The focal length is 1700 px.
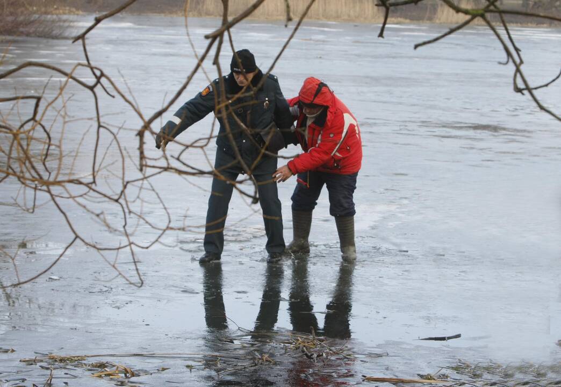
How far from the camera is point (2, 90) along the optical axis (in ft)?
103

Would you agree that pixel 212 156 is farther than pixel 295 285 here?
Yes

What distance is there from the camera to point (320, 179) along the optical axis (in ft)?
45.2

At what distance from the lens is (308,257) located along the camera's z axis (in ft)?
45.6

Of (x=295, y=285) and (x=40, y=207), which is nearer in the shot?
(x=295, y=285)

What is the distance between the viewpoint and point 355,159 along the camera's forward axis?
13273mm

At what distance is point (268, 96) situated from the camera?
1266cm

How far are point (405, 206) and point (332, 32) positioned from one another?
60188mm

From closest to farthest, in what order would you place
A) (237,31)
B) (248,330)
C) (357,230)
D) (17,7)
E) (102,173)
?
(248,330) → (357,230) → (102,173) → (17,7) → (237,31)

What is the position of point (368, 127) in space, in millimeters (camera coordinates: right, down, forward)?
(1428, -1070, 27687)

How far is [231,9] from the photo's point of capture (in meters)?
73.2

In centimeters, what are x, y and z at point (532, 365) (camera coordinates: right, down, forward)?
(145, 99, 979)

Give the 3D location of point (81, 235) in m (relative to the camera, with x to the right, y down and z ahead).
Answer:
(-1.69, 0.35, 14.47)

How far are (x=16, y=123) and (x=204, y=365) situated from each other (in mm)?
15891

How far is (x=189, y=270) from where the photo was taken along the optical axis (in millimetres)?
12844

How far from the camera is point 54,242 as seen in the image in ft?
45.9

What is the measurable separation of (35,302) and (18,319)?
62 cm

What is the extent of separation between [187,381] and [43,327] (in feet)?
5.61

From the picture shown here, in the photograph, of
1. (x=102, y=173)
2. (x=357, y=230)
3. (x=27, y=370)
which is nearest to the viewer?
(x=27, y=370)

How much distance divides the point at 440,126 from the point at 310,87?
16637mm

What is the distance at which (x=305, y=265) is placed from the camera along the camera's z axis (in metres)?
13.5

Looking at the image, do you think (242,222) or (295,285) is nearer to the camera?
(295,285)

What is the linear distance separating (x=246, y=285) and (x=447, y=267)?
1.99 metres
